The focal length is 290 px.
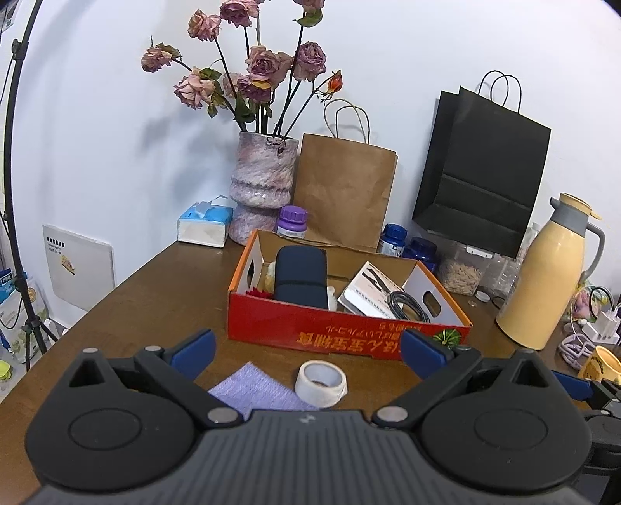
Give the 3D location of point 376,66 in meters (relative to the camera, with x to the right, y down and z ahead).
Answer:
(0.153, -0.436, 0.540)

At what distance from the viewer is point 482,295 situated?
0.629 m

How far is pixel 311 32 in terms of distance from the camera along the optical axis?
517 mm

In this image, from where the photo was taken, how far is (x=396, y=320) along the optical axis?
0.332 m

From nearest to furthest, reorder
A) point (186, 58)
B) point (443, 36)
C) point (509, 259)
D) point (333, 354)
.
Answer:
point (333, 354) < point (443, 36) < point (186, 58) < point (509, 259)

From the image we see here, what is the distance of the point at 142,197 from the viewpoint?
71.1cm

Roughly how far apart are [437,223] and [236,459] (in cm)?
59.1

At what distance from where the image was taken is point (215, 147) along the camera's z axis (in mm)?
648

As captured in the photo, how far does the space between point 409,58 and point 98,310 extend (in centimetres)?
77.1

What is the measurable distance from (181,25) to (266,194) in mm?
543

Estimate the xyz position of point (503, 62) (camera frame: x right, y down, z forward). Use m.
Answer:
(0.492, -0.496, 0.478)

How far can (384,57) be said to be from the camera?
52.8 centimetres

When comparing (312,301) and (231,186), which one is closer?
(312,301)

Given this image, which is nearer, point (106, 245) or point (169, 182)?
point (169, 182)

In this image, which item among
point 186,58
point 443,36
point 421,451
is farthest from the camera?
point 186,58

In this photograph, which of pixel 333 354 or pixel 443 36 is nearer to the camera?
pixel 333 354

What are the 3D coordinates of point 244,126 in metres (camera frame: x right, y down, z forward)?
(-0.129, -0.265, 0.528)

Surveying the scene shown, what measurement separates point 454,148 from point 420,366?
0.533m

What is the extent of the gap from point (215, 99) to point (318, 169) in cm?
25.8

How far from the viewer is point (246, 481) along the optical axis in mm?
39

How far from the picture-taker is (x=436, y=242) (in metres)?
0.661

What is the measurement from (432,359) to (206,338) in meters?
0.099

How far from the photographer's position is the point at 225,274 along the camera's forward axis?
0.488 meters
